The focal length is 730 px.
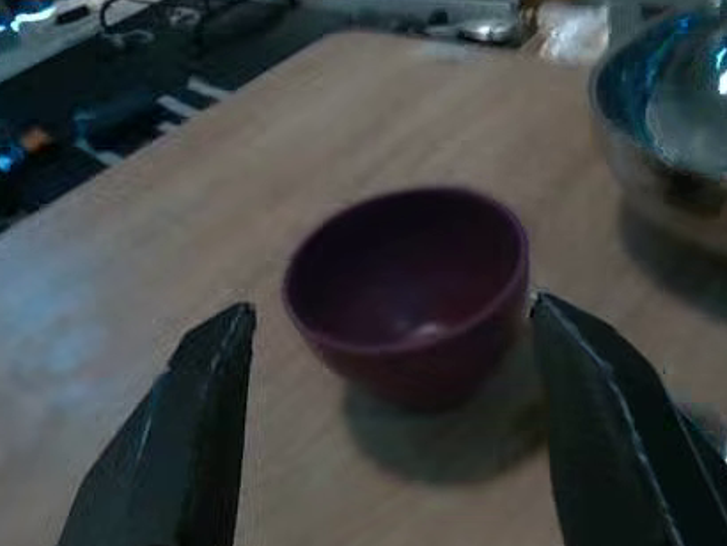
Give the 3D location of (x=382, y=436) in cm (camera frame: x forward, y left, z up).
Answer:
(28.7, -0.7, -6.4)

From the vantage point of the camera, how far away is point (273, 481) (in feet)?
0.93

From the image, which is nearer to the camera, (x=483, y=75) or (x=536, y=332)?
(x=536, y=332)

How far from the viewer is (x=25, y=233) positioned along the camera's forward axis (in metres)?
0.50

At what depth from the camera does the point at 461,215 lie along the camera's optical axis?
0.31m

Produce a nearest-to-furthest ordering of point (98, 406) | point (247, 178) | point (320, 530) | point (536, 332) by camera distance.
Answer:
point (536, 332) → point (320, 530) → point (98, 406) → point (247, 178)

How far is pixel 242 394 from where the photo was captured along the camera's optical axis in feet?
0.32

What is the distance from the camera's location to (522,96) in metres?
0.47

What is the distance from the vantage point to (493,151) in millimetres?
422

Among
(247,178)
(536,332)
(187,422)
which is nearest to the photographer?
(187,422)

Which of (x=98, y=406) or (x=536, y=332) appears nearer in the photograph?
(x=536, y=332)

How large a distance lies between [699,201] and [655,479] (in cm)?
23.3

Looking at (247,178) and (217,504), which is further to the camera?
(247,178)

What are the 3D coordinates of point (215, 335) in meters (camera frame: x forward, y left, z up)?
(0.095, 0.020, -0.008)

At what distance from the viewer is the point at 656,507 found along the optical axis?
0.07 metres

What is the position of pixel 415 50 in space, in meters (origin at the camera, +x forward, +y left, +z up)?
(0.564, -0.041, 0.176)

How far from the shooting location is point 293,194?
447 mm

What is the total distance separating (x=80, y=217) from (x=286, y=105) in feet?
0.57

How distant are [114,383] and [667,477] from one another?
318 mm

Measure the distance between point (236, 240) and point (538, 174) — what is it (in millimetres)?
175

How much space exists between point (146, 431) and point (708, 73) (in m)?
0.34

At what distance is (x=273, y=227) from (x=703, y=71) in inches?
9.34

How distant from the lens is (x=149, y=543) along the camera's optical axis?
66 mm
